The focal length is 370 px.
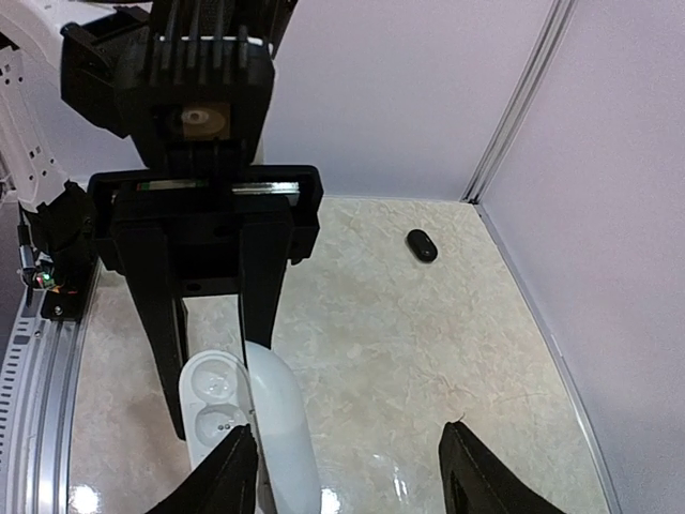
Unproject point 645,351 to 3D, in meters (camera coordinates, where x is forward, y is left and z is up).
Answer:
(0.385, -0.431, -0.137)

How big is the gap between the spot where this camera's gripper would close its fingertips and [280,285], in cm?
6.1

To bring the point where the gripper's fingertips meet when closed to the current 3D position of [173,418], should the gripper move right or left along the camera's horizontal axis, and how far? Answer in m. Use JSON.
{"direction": "left", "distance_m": 0.062}

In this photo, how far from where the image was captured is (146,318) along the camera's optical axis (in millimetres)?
114

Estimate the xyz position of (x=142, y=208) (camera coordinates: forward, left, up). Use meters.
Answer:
(0.119, 0.073, 0.017)

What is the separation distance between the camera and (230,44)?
0.063 metres

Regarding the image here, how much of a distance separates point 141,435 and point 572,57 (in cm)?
84.7

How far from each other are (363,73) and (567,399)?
62.6cm

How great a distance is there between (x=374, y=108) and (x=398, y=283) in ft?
1.003

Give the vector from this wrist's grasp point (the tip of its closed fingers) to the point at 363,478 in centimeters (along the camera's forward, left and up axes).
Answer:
(27.1, -2.1, -20.1)

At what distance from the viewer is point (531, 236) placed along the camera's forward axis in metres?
0.635

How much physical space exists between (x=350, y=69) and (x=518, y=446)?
0.621m

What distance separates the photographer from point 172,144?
0.292ft

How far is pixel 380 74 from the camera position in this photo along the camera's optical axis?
1.826 feet

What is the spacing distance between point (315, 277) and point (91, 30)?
0.437 metres

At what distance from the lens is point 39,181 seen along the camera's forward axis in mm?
318

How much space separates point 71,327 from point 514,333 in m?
0.670

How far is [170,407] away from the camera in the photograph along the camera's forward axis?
4.39 inches

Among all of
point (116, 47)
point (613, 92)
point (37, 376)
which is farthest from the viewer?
point (613, 92)

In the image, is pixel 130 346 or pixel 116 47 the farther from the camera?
pixel 130 346

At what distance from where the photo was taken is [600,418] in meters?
0.447

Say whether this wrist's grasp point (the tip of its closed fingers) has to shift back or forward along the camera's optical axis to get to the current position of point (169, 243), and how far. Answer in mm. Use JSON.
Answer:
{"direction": "forward", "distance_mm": 30}

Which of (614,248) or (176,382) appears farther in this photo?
(614,248)

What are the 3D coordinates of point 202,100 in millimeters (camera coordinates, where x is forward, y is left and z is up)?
(72, 31, 34)

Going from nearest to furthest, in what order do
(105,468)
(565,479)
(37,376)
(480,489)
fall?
(480,489) < (105,468) < (37,376) < (565,479)

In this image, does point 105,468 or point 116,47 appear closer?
point 116,47

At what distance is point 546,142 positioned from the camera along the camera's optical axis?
580 millimetres
